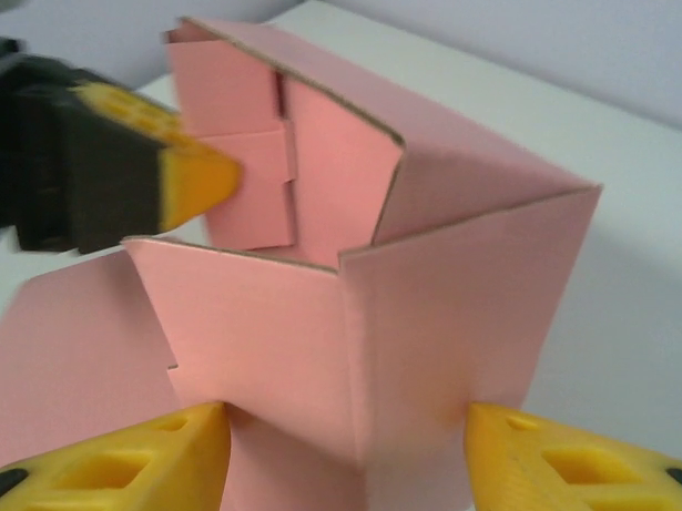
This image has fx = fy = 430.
Ranking the surface at (217, 160) and the surface at (268, 322) by distance from the camera, which comes out farther?
The surface at (217, 160).
How far do you reckon the surface at (308, 8) is from the surface at (528, 283)?
About 82 centimetres.
How much is the distance from the surface at (268, 322) to the surface at (445, 462)?
About 6 centimetres.
Where along the depth axis is the surface at (308, 8), counting from the camera?
About 76 centimetres.
the depth at the surface at (24, 223)?
About 17 centimetres.
